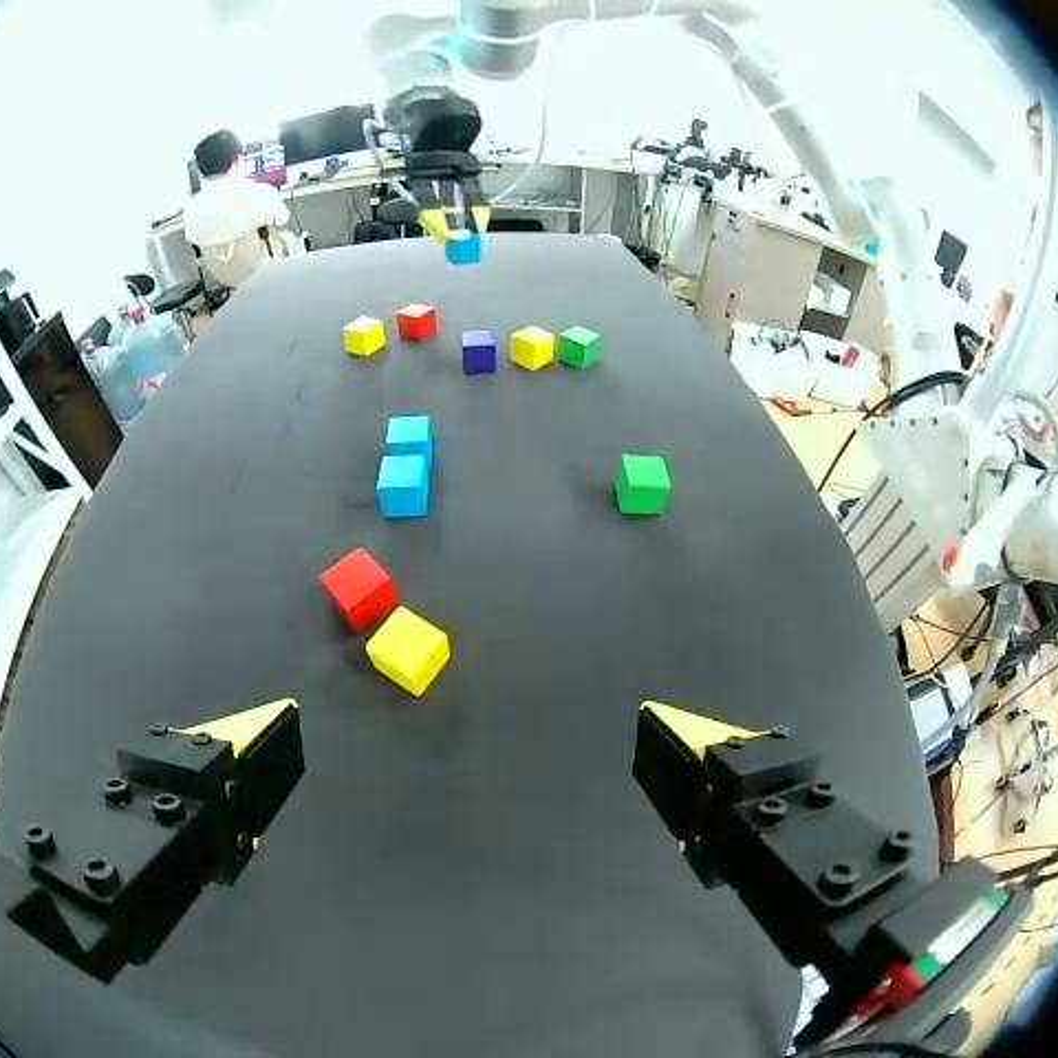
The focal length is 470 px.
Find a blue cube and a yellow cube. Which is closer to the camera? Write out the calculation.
Blue cube: pixel (404, 479), depth ≈ 30.1 cm
Yellow cube: pixel (408, 649), depth ≈ 22.9 cm
Compare the depths: 22.9 < 30.1
Closer to the camera: yellow cube
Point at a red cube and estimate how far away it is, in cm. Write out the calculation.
Location: (360, 585)
Opposite edges: (338, 605), (385, 572)
Apparent size = √((385 - 338)² + (605 - 572)²) = 57 px
True size ≈ 3.2 cm
Distance = focal length · true size / apparent size = 470 · 3.2 / 57 = 26.4 cm
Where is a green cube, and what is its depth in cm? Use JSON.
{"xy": [644, 479], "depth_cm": 29.5}
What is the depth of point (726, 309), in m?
1.690
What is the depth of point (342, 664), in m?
0.255
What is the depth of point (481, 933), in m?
0.163
